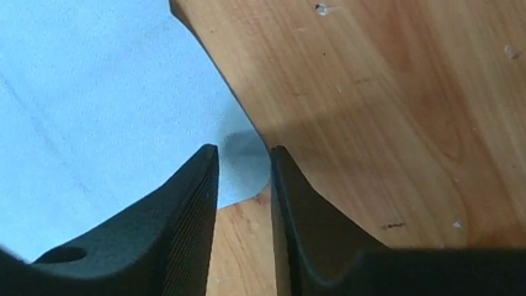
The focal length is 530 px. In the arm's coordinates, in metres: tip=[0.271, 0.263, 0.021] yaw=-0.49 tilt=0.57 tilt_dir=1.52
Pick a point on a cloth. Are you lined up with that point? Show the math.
Cloth: at (5, 41)
Going straight down, the gripper lands at: (247, 148)
Offset right in the image ~ -0.078 m
Offset up in the image ~ 0.027 m
Image right, in the arm's axes = (cos(yaw), sin(yaw)) = (cos(-0.49), sin(-0.49)) = (0.882, -0.471)
Image up, in the arm's axes = (-sin(yaw), cos(yaw)) = (0.471, 0.882)
Move = offset right * image right + offset up * image up = -0.078 * (0.882, -0.471) + 0.027 * (0.471, 0.882) = (-0.056, 0.061) m
Goal = tip + move = (0.271, 0.263) + (-0.056, 0.061) = (0.215, 0.324) m
Length of the move = sqrt((-0.056)**2 + 0.061**2) = 0.083 m
Lined up (within 0.02 m)? 0.083 >= 0.02, so no
